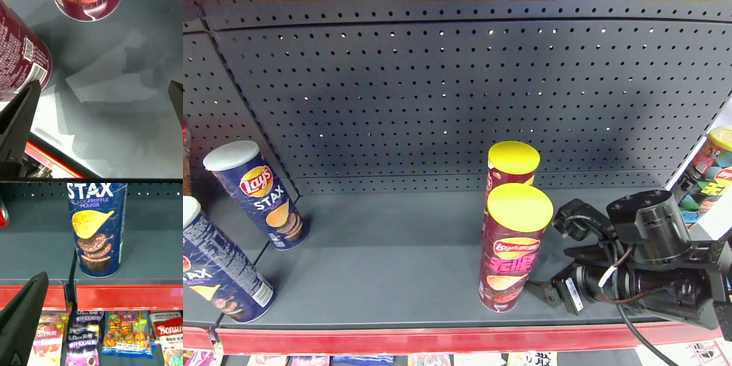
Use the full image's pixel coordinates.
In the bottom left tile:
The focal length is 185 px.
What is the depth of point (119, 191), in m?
0.200
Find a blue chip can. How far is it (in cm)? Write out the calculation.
Position in the image: (95, 229)
Endpoints: (73, 230), (123, 230)
Size in pixels = 123 − 73 = 50 px
Real size ≈ 6.4 cm
Distance from the camera = focal length × real size ÷ size in pixels = 185 × 6.4 ÷ 50 = 23.7 cm
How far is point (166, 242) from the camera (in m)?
0.341
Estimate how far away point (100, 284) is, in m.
0.273
